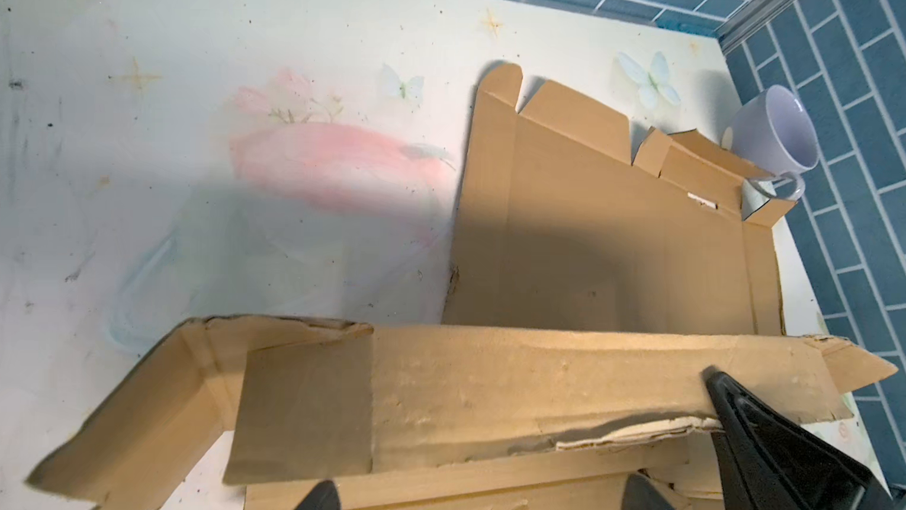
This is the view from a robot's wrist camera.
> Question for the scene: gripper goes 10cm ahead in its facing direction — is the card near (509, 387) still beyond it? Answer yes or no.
no
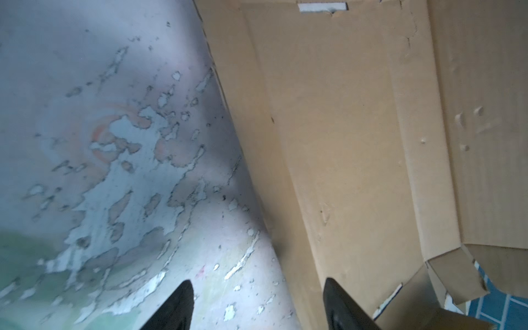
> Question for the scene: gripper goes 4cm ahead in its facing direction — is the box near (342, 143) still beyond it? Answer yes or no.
yes
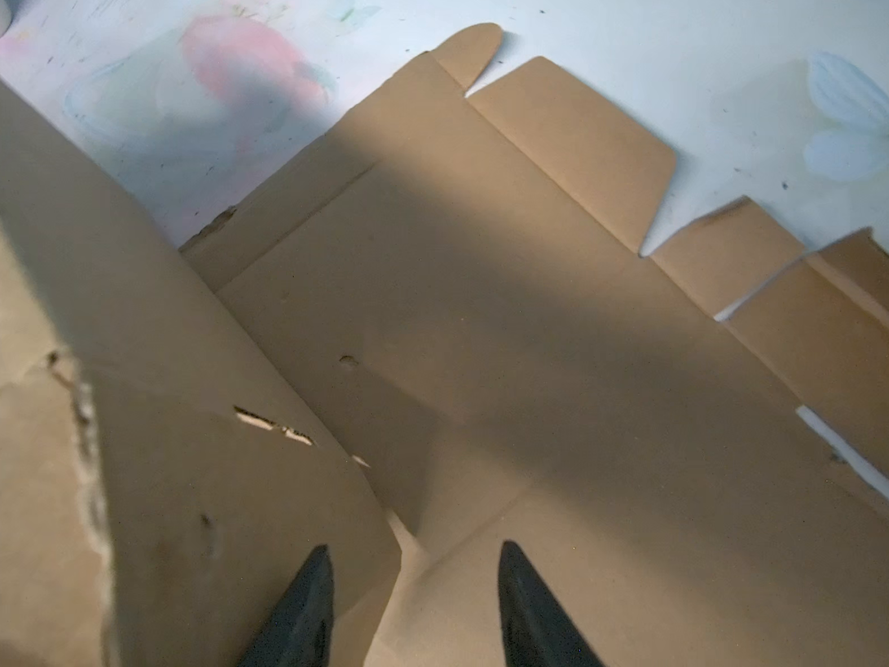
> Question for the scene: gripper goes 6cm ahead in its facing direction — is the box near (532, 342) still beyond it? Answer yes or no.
yes
